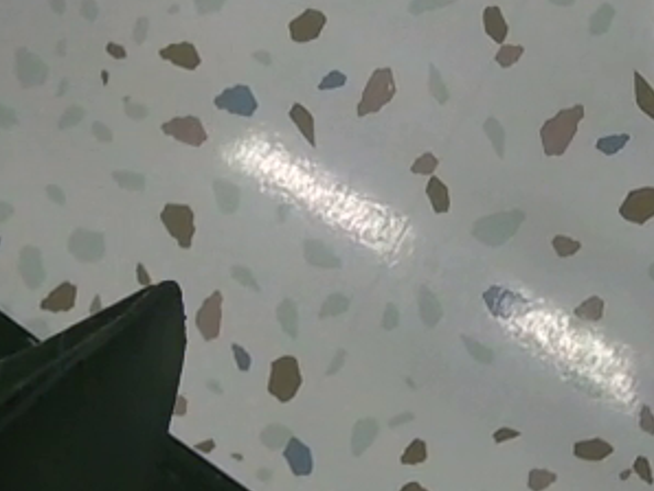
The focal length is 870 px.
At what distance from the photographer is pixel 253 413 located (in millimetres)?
361

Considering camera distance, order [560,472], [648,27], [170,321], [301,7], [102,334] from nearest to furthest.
[102,334] → [170,321] → [648,27] → [560,472] → [301,7]

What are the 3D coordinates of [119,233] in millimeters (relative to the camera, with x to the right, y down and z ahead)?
(-86, -6, 379)

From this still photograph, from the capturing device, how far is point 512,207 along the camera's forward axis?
0.31 m

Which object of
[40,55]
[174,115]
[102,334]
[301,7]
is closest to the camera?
[102,334]

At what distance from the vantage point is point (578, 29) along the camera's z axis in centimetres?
29.6

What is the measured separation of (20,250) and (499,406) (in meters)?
0.22

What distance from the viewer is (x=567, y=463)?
1.021 ft

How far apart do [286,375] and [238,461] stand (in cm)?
4.3

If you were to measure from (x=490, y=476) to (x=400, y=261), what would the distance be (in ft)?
0.29

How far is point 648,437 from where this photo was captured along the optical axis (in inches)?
11.77

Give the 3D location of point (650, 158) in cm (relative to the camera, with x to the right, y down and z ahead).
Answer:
(11.3, -3.0, 29.0)

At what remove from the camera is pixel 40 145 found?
39.2cm

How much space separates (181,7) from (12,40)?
8.6 cm

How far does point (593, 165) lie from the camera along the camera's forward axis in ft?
0.98

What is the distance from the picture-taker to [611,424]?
30.4cm

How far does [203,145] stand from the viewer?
360 millimetres

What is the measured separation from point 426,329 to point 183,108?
13.5cm

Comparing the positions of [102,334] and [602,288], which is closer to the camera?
[102,334]

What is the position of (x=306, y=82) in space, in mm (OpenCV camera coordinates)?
(-8, -64, 340)

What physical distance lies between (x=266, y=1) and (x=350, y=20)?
37 millimetres

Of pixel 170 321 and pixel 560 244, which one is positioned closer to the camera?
pixel 170 321

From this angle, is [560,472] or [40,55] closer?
[560,472]
